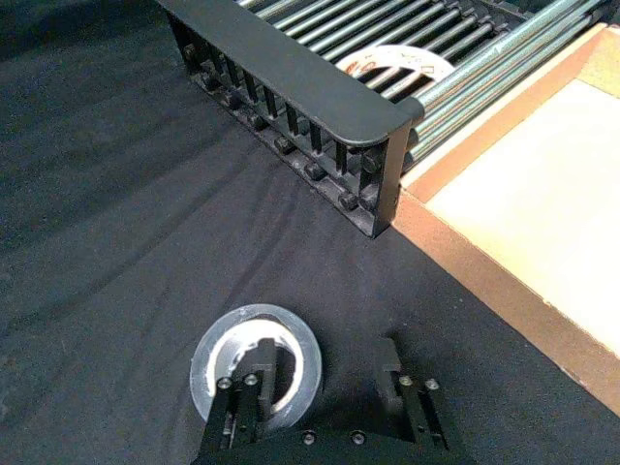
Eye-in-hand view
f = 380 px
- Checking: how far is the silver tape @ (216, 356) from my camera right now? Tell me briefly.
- Estimated at 17.4cm.
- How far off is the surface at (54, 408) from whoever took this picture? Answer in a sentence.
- It's 19.0cm away.
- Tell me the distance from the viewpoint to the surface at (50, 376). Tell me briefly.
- Somewhere near 19.9cm.
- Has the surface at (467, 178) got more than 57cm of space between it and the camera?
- Nope
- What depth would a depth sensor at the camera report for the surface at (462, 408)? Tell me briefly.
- Around 17.6cm.
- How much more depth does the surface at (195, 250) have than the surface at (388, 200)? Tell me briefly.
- 3.3cm more distance.
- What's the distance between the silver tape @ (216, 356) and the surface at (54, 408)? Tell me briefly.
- About 9.3cm apart.
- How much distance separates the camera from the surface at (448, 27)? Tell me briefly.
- 32.2cm or so.
